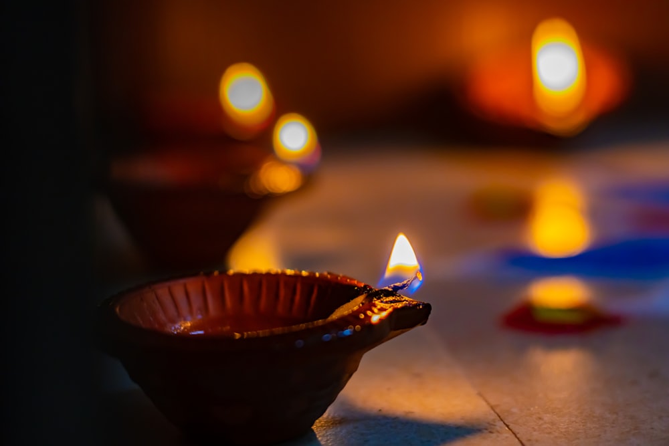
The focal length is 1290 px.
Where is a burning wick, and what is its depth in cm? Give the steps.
Position in the image: (402, 268)
Edge pixels: (401, 289), (403, 234)
Size in the image = √((403 - 401)² + (289 - 234)²) = 55 px
Physical size ≈ 1.4 cm
Distance = focal length × physical size / size in the image = 1290 × 1.4 / 55 = 32.8 cm
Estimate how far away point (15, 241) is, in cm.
28.6
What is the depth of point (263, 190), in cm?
38.3
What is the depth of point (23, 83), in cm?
28.5
